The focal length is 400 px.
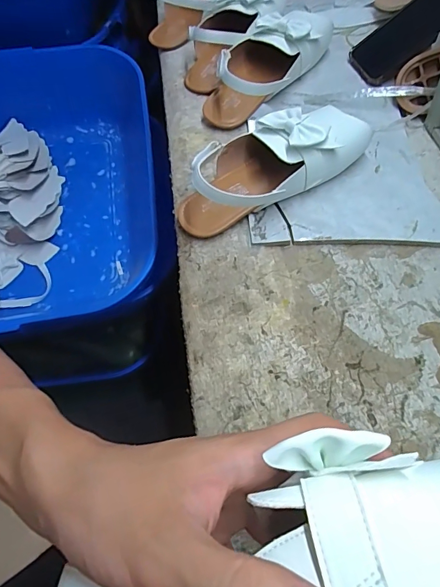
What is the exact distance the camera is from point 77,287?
0.821 m

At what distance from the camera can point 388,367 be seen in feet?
1.062

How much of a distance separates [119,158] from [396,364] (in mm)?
790

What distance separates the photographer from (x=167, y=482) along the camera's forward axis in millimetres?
179

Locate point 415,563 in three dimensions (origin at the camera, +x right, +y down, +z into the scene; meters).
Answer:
(0.065, 0.088, 0.138)

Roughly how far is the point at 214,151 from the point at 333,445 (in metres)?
0.297

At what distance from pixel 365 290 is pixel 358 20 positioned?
1.375 feet

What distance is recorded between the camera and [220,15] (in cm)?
50.7

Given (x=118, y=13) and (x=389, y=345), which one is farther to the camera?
(x=118, y=13)

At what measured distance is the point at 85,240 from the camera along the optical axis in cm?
85.3

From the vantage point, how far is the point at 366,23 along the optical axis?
516mm

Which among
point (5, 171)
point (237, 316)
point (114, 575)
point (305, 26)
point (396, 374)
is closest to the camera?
point (114, 575)

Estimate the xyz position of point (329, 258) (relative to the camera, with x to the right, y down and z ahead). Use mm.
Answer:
(104, -34, 375)

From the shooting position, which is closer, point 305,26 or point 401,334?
point 401,334

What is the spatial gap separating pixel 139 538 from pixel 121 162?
2.854ft

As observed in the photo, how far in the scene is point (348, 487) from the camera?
0.524 feet

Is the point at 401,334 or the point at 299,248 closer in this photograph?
the point at 401,334

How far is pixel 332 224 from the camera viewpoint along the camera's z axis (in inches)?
15.17

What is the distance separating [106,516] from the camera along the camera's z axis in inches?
6.72

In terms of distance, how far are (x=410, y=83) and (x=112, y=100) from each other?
0.677 m

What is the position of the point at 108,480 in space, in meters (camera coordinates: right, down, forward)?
(-0.046, 0.078, 0.183)

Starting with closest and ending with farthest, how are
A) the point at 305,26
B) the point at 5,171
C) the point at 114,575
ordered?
the point at 114,575, the point at 305,26, the point at 5,171

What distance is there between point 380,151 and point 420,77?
0.105 metres
